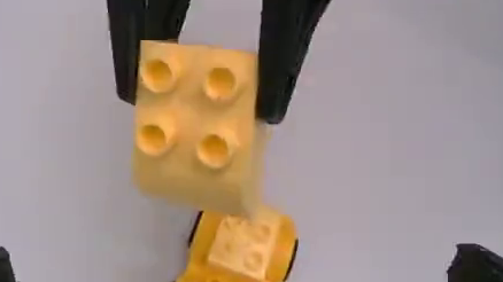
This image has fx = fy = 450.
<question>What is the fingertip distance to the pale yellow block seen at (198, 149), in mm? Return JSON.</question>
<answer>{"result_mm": 29}</answer>
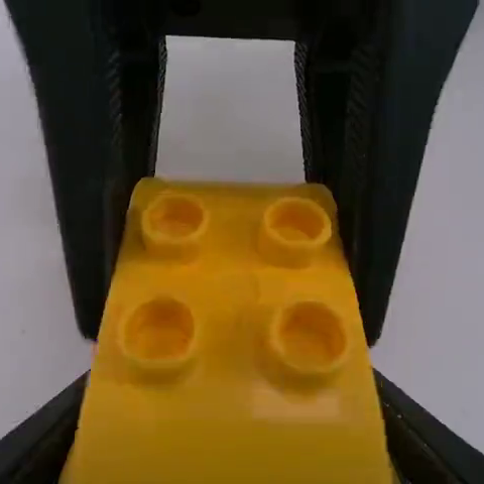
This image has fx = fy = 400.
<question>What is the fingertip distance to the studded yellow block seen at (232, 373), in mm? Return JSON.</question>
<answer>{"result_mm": 46}</answer>
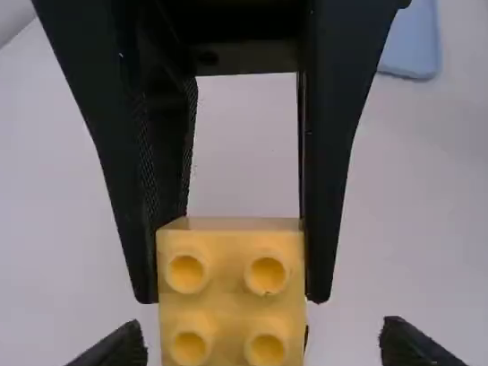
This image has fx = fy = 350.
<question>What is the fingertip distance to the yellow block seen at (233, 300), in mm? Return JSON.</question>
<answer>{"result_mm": 30}</answer>
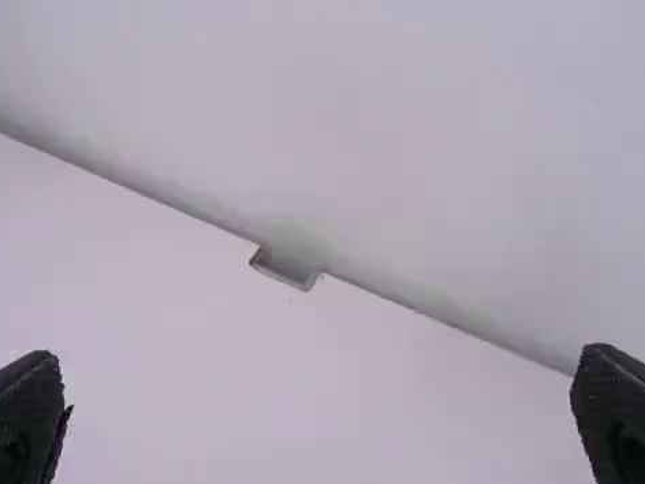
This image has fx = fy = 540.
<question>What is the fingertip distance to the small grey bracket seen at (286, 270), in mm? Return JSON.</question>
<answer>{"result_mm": 433}</answer>
